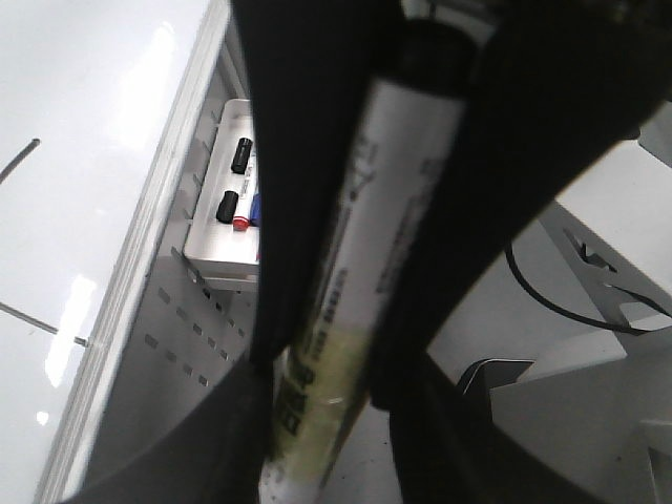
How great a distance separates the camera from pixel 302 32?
6.9 centimetres

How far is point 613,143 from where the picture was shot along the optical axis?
6.7cm

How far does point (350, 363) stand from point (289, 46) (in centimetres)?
5.4

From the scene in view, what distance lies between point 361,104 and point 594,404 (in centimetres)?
60.4

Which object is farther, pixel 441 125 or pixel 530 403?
pixel 530 403

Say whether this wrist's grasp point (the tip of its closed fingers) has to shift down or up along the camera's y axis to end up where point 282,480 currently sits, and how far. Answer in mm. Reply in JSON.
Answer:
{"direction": "down", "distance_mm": 20}

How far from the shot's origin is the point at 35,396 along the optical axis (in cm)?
25.7

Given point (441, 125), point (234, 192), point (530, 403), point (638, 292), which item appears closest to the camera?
point (441, 125)

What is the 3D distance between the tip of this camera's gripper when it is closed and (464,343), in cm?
108.5

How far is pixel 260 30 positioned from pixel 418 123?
25 millimetres

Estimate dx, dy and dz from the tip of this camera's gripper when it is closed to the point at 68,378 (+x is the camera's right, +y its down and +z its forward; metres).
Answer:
(-0.137, 0.043, 0.152)

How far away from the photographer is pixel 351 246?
8.2 cm

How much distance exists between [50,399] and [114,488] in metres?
0.238

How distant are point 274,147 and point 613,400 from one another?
0.574 meters

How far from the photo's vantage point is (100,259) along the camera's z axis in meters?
0.299

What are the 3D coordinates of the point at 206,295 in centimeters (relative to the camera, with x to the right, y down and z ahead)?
(-13.4, 6.6, 53.2)

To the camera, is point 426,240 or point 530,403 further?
point 530,403

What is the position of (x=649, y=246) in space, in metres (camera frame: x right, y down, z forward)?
(0.252, 0.012, 0.421)

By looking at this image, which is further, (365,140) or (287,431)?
(287,431)

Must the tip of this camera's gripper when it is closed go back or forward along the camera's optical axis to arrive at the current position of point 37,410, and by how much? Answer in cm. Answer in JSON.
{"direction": "forward", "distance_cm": 14.0}

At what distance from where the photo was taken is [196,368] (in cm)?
51.2

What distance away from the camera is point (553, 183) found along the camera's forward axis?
0.072m

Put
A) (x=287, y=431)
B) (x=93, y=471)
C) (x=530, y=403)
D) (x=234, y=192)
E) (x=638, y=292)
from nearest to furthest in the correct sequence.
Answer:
(x=287, y=431) < (x=93, y=471) < (x=638, y=292) < (x=234, y=192) < (x=530, y=403)

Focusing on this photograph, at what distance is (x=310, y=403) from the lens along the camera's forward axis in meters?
0.098

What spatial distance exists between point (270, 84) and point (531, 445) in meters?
0.755

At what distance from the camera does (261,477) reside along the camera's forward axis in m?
0.100

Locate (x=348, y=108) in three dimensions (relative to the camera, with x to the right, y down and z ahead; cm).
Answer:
(0.2, -1.7, 7.3)
